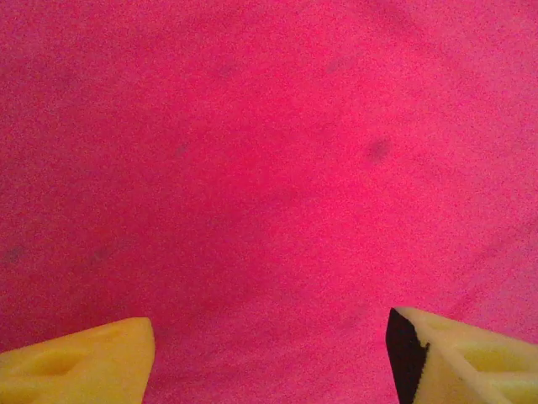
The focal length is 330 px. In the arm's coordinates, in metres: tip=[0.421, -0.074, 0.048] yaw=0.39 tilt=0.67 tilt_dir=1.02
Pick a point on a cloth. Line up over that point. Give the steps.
Cloth: pixel (255, 176)
Where the gripper would land: (223, 293)
Offset right in the image ~ 0.013 m
Offset up in the image ~ 0.043 m
Image right, in the arm's axes = (cos(yaw), sin(yaw)) = (cos(0.39), sin(0.39)) = (0.925, 0.380)
Image up, in the arm's axes = (-sin(yaw), cos(yaw)) = (-0.380, 0.925)
Move = offset right * image right + offset up * image up = 0.013 * (0.925, 0.380) + 0.043 * (-0.380, 0.925) = (-0.004, 0.045) m
New position = tip + move = (0.421, -0.074) + (-0.004, 0.045) = (0.417, -0.029) m
Distance to move = sqrt((-0.004)**2 + 0.045**2) = 0.045 m
Already lined up (within 0.02 m)? 0.045 >= 0.02, so no
